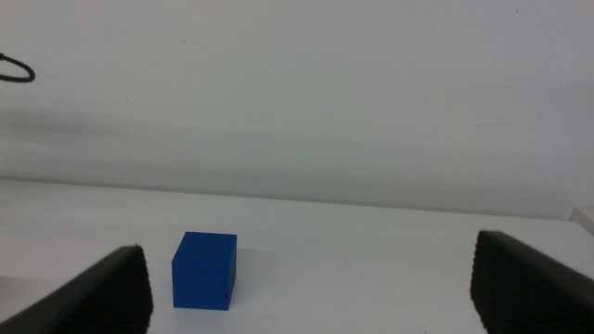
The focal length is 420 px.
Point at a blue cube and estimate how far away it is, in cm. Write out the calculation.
Location: (205, 259)
Endpoints: (201, 308), (205, 232)
Size in pixels = √((205 − 201)² + (308 − 232)²) = 76 px
Actual size ≈ 7.0 cm
Distance from the camera = focal length × actual size ÷ size in pixels = 420 × 7.0 ÷ 76 = 38.7 cm
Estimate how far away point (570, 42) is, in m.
0.57
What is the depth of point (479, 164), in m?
0.65
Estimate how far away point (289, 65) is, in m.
0.59
